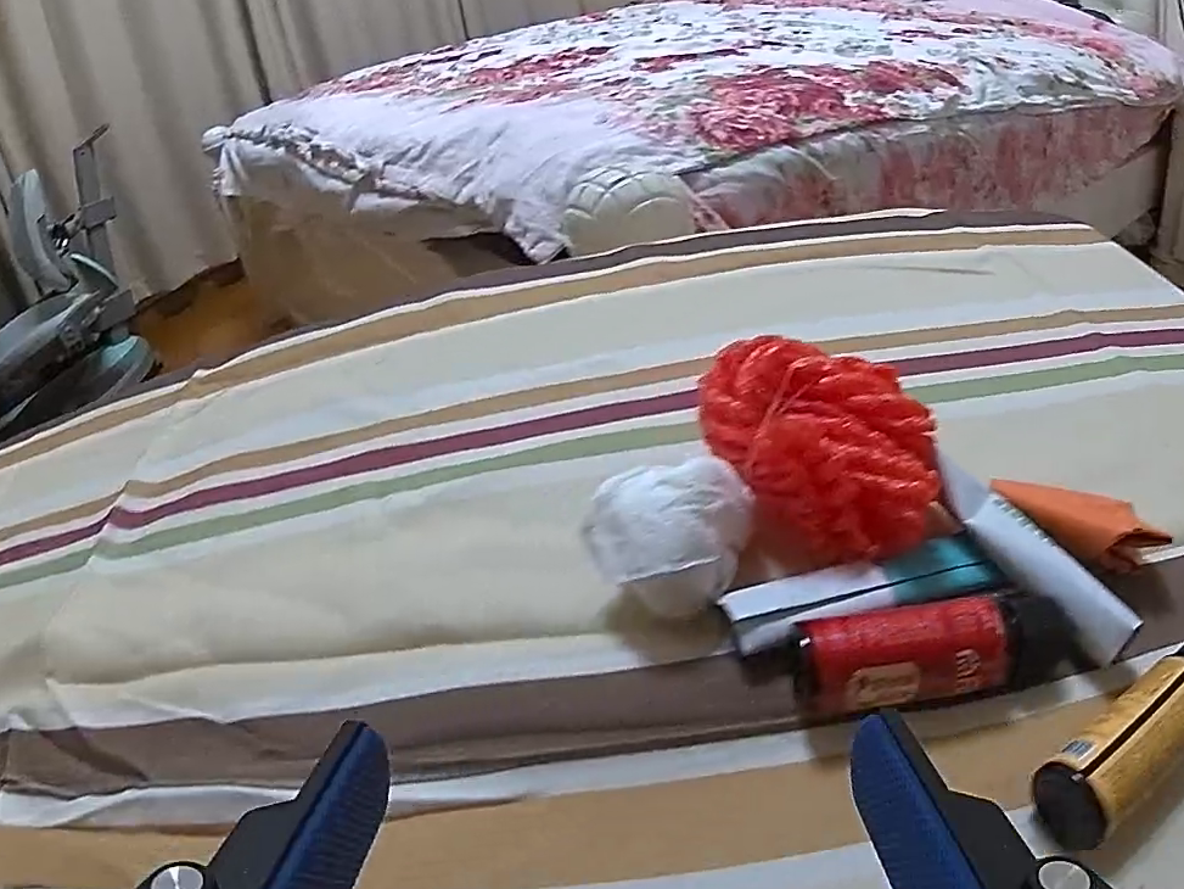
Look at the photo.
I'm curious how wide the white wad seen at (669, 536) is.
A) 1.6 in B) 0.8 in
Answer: A)
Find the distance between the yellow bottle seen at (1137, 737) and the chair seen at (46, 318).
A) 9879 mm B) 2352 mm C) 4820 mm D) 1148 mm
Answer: B)
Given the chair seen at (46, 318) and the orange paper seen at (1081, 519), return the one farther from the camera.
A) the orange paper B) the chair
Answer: B)
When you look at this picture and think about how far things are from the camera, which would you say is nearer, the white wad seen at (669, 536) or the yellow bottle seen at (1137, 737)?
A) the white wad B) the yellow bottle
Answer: B)
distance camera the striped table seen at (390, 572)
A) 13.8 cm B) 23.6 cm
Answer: B)
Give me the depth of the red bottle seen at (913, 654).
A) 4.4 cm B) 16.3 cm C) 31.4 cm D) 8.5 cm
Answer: B)
